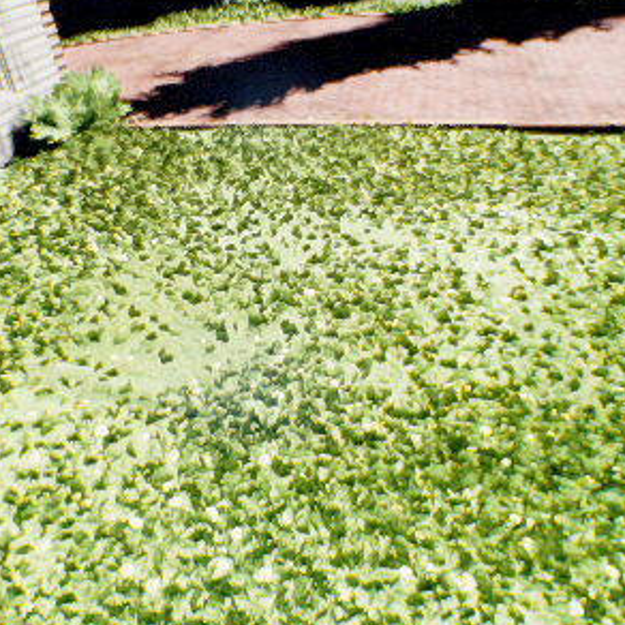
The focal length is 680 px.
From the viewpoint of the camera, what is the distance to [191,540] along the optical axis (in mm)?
4337

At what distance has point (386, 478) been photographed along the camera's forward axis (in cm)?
472

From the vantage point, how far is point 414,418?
515cm

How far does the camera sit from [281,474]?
4.74 metres

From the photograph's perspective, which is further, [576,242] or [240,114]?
[240,114]

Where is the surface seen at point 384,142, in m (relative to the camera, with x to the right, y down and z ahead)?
(1.05, -2.59, 10.17)

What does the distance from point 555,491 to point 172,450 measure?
2480mm

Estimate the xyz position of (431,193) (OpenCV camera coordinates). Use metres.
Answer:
(1.42, -1.49, 8.42)

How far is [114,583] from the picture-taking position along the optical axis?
411 centimetres

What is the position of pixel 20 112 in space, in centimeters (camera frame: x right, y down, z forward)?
(-450, -308, 986)

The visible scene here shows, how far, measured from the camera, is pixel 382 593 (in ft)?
13.4

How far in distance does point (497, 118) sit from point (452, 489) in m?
7.91

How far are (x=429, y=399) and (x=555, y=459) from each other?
0.96 m

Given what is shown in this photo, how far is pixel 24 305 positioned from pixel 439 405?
3.67 m

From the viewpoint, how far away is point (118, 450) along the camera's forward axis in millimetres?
4932

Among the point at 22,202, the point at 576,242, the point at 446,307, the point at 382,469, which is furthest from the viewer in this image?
the point at 22,202

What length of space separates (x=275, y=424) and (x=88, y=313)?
226 centimetres

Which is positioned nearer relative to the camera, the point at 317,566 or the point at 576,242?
the point at 317,566

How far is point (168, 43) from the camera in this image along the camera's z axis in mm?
18716

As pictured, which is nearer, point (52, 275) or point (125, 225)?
point (52, 275)

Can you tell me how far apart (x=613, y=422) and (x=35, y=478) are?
4040mm

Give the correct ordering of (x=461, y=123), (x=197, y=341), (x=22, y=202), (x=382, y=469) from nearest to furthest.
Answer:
(x=382, y=469), (x=197, y=341), (x=22, y=202), (x=461, y=123)

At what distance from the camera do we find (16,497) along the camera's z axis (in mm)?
4577
